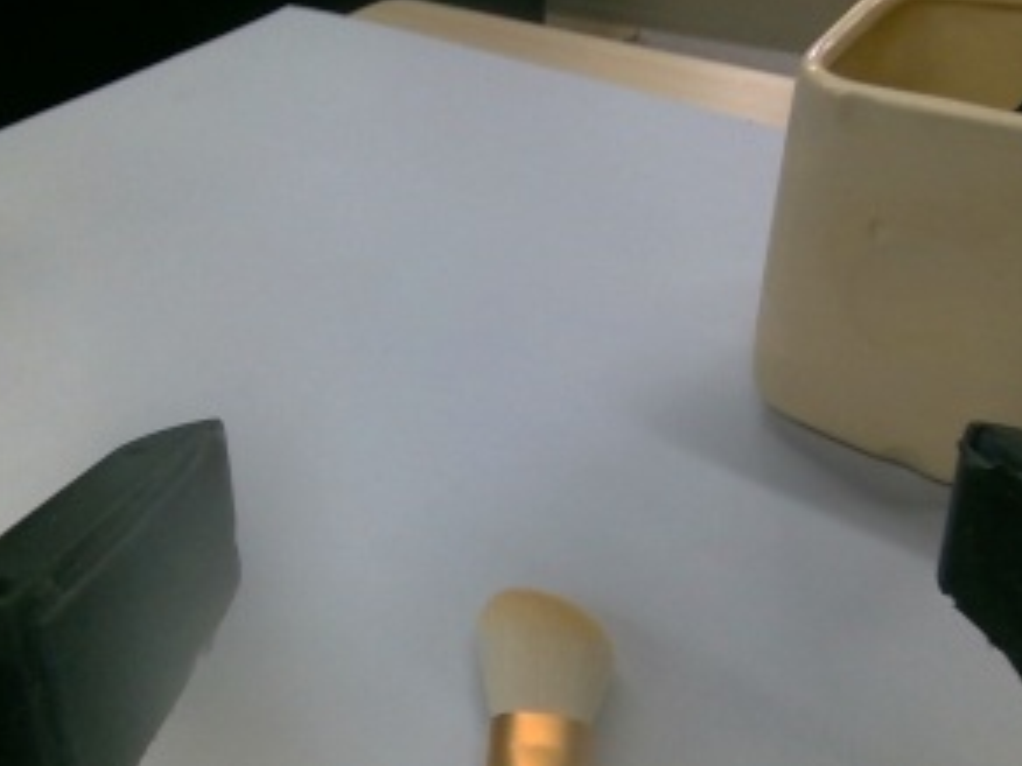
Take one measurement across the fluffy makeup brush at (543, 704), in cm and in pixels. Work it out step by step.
Actual size ~ 2.5 cm
Opposite edges: (488, 704), (600, 704)
Size in pixels = 600 - 488 = 112 px
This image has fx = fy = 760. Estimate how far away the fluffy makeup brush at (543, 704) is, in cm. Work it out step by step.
Distance = focal length * actual size / size in pixels = 760 * 2.5 / 112 = 17.0 cm
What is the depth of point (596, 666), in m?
0.175
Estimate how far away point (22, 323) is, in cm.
32.1
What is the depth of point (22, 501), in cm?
25.0
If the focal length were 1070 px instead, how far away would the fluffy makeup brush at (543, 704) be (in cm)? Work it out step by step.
Distance = focal length * actual size / size in pixels = 1070 * 2.5 / 112 = 23.9 cm
